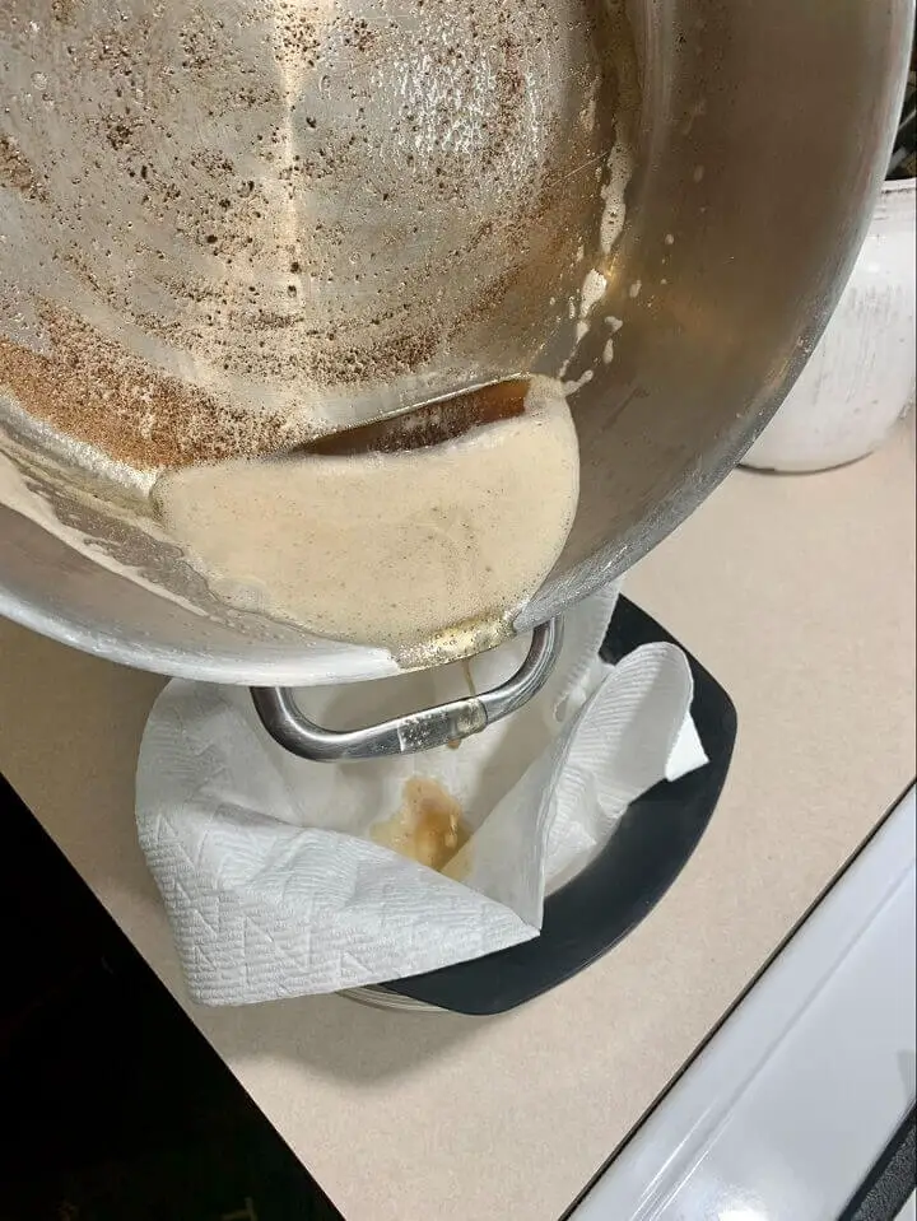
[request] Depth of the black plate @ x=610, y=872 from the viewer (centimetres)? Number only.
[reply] 62.3
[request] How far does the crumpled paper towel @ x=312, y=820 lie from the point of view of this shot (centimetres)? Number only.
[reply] 63.1
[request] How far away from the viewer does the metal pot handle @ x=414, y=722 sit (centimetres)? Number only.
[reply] 54.9
